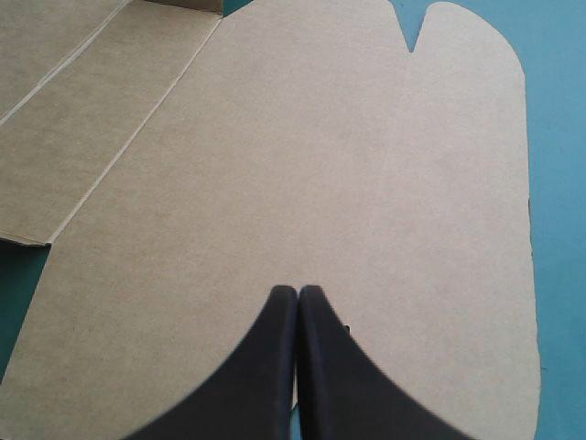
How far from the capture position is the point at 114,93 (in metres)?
0.355

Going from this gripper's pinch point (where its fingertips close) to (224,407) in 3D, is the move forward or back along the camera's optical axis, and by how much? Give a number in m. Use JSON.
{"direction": "back", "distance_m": 0.056}

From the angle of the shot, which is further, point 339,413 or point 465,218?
point 465,218

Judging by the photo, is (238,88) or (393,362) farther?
(238,88)

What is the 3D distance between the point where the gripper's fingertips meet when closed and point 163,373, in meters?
0.134

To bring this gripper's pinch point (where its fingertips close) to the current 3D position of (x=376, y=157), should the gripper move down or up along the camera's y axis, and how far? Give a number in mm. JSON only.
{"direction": "up", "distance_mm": 63}

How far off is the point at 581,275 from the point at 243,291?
8.03 inches

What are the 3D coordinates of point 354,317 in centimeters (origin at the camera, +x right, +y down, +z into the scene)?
(3.5, 6.6, 25.0)

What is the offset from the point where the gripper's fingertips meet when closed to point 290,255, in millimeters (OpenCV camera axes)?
(-2, 2, 150)

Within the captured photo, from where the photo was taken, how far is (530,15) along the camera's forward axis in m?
0.469

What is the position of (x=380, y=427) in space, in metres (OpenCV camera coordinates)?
(0.012, 0.031, 0.062)

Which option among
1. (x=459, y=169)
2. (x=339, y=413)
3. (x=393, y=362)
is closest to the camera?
(x=339, y=413)

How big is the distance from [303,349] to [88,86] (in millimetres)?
331

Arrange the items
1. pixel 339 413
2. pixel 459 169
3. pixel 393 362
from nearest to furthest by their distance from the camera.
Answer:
pixel 339 413
pixel 393 362
pixel 459 169

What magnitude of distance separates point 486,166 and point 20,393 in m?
0.315

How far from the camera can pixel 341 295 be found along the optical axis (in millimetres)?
258

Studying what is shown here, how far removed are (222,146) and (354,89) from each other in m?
0.127

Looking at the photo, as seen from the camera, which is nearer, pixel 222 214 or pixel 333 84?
pixel 222 214

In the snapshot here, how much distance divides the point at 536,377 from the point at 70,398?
23.2 cm

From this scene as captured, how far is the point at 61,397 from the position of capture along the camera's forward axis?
0.216m

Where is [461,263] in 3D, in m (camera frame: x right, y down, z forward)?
(0.103, 0.039, 0.277)

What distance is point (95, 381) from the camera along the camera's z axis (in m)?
0.221

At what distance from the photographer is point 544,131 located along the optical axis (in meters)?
0.357

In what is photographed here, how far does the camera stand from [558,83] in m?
0.397

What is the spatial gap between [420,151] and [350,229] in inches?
3.69

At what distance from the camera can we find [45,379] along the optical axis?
0.221 m

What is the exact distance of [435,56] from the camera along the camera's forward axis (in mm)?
415
